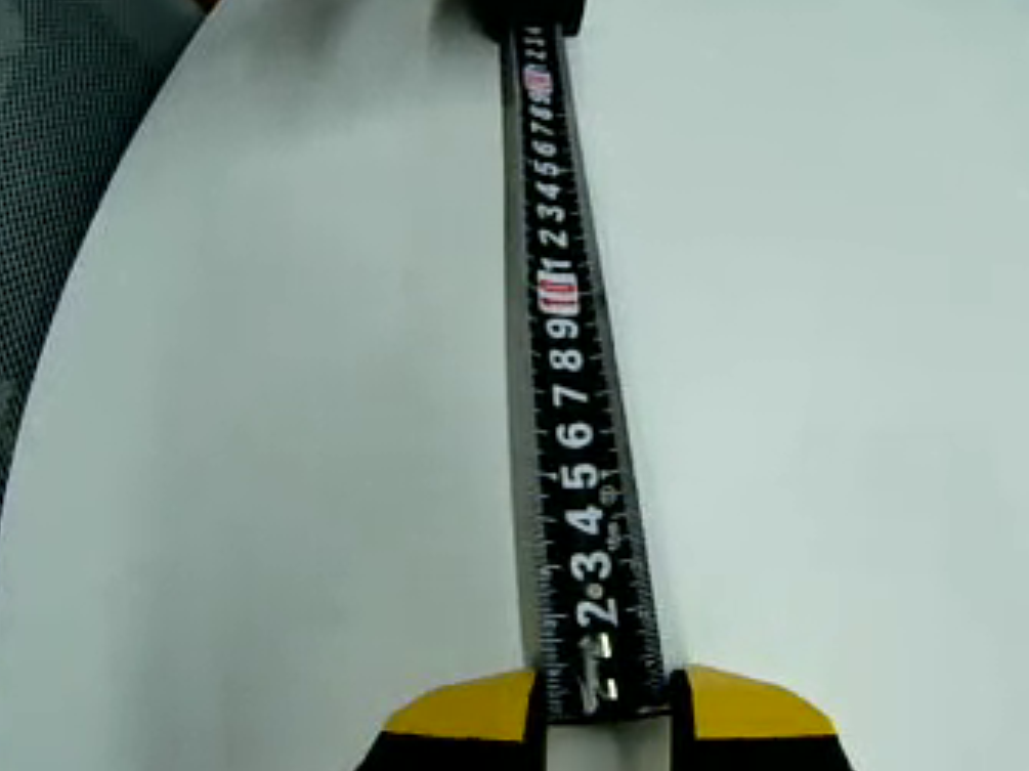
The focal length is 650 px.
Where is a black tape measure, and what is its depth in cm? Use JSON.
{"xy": [597, 649], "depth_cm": 11.6}
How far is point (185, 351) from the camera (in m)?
0.168
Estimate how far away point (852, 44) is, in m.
0.261
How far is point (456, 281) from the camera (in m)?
0.185
